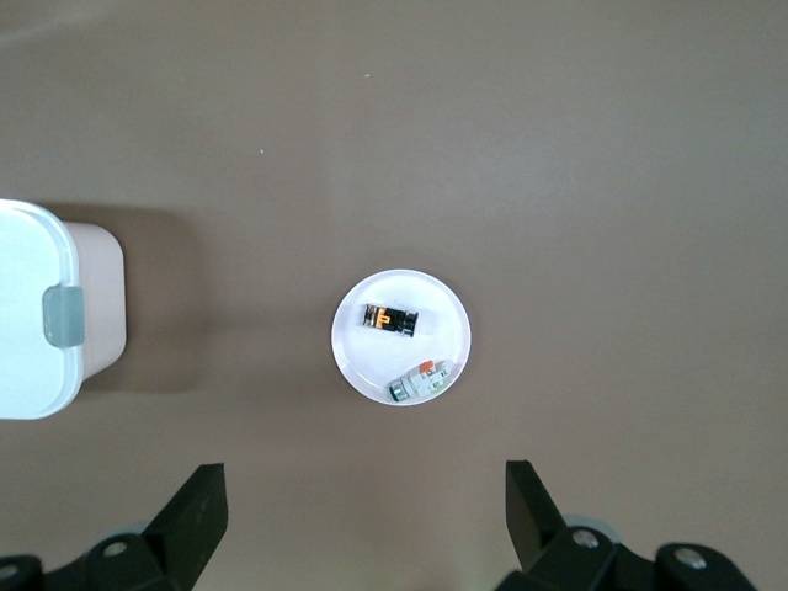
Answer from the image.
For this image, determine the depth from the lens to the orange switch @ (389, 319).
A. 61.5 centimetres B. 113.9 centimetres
A
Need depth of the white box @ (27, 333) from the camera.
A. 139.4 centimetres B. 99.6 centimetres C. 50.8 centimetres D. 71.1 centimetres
C
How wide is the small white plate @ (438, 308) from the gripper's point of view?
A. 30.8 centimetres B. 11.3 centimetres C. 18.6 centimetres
C
